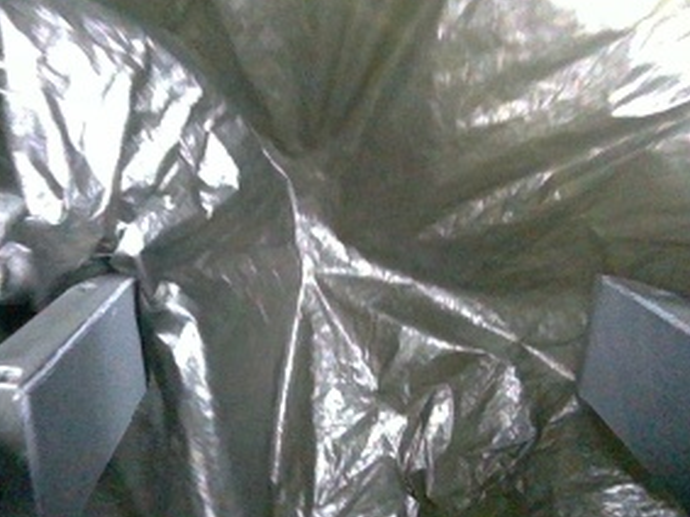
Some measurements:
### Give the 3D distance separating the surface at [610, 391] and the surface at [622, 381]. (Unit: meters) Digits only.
0.004

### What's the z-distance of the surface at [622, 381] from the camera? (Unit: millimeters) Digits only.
90

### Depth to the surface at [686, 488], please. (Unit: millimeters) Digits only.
78

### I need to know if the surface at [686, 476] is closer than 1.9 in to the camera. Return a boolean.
False

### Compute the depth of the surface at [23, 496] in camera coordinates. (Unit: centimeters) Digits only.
6.0

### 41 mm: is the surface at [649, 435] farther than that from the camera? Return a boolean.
True

